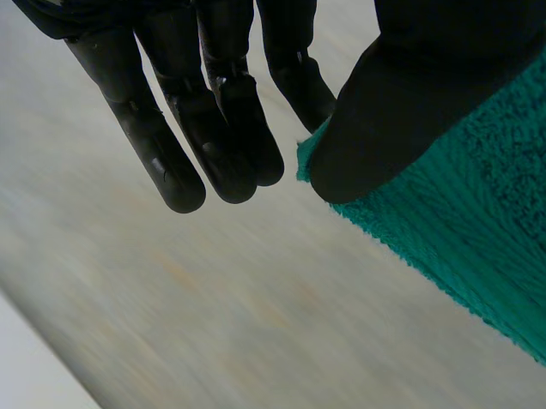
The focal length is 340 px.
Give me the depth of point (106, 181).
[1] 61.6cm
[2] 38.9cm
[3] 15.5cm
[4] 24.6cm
[1] 61.6cm

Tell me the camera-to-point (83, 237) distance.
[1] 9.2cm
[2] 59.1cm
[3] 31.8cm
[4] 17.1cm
[2] 59.1cm

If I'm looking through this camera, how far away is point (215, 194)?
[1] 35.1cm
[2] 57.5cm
[2] 57.5cm

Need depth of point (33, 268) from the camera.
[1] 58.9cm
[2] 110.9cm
[1] 58.9cm

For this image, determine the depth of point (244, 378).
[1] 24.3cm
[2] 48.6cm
[2] 48.6cm

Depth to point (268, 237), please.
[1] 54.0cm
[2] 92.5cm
[1] 54.0cm

